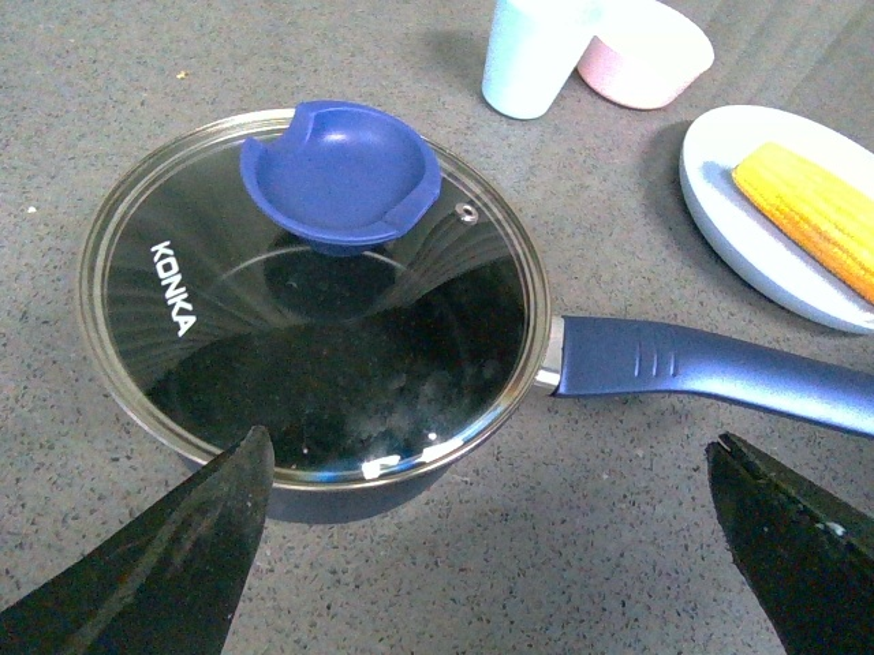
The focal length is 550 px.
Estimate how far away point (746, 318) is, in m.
0.355
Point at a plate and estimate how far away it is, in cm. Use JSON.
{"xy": [717, 219], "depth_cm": 39.6}
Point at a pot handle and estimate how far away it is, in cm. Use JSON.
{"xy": [611, 355], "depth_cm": 22.1}
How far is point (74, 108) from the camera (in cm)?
33.2
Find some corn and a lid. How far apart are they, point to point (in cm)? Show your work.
Corn: pixel (817, 210), depth: about 37.1 cm
Lid: pixel (193, 335), depth: about 18.3 cm
Offset in the image plane: about 35.5 cm
Depth offset = 37.1 - 18.3 = 18.8 cm
Distance = sqrt(offset in the image plane^2 + depth offset^2) = sqrt(35.5^2 + 18.8^2) = 40.2 cm
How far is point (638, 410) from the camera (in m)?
0.298
